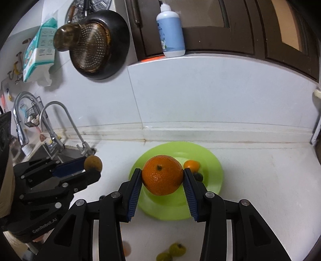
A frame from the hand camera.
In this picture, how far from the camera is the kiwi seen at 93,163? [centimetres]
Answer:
Around 13.4 centimetres
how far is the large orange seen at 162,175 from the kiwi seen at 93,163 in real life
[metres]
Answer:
Around 0.091 metres
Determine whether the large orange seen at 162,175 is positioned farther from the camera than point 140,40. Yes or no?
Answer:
No
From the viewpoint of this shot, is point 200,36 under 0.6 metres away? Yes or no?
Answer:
Yes
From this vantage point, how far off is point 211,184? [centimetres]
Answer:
Around 23.7 centimetres
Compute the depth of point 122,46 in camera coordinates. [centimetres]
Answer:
Around 23.3 centimetres
